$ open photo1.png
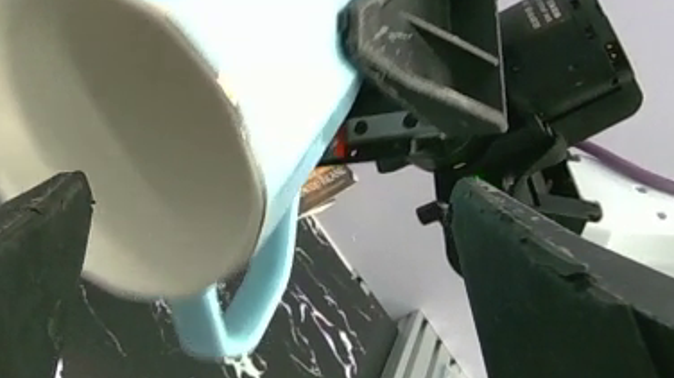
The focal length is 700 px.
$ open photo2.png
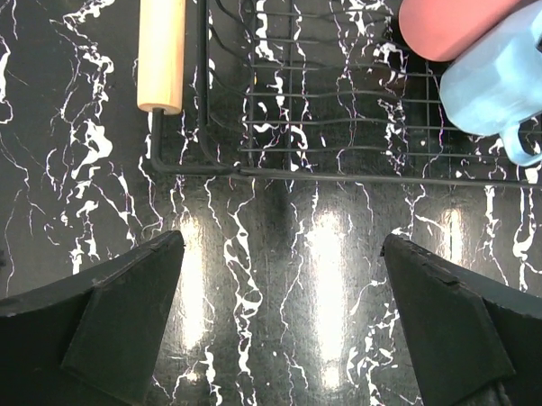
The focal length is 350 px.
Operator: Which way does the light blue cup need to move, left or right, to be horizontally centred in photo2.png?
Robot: left
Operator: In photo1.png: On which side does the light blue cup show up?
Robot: left
